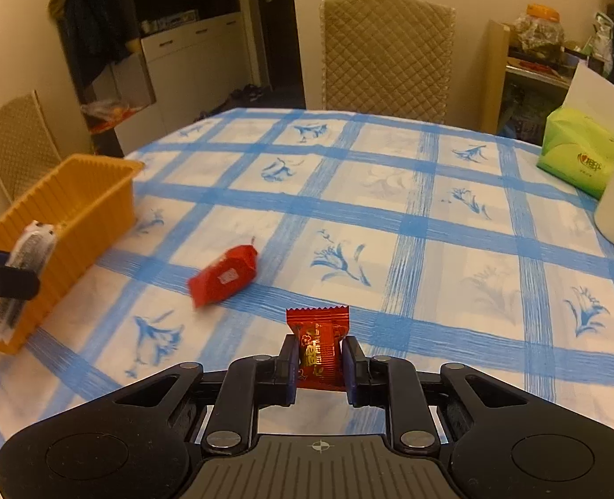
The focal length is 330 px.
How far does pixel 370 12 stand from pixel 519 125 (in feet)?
2.140

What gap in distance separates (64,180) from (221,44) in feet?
8.544

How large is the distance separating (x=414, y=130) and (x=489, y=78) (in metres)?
0.668

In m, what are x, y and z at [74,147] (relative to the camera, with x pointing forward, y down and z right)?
(1.776, -0.710, -1.589)

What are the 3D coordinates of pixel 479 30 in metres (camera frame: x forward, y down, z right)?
(0.854, -0.779, 0.590)

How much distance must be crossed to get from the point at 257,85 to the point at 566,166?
314.4 centimetres

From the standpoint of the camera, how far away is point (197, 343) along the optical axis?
22.8cm

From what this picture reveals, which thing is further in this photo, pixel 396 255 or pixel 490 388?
pixel 396 255

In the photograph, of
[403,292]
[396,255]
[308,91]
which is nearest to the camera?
[403,292]

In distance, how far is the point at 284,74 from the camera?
293.7cm

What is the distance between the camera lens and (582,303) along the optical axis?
20.6 centimetres

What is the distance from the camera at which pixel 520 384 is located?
0.173 m

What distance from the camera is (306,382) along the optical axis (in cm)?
12.9

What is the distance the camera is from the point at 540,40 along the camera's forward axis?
64.0 centimetres

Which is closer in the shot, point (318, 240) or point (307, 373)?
point (307, 373)

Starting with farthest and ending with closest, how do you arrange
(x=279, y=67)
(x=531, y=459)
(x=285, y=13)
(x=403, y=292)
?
(x=279, y=67), (x=285, y=13), (x=403, y=292), (x=531, y=459)

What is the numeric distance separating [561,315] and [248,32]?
10.649ft

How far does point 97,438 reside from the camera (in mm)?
49

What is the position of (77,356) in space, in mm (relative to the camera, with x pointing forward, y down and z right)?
(225, 89, -200)

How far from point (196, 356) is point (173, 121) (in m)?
2.422

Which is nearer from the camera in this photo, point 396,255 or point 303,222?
point 396,255

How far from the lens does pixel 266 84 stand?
3.002 metres

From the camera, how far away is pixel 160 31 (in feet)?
6.361
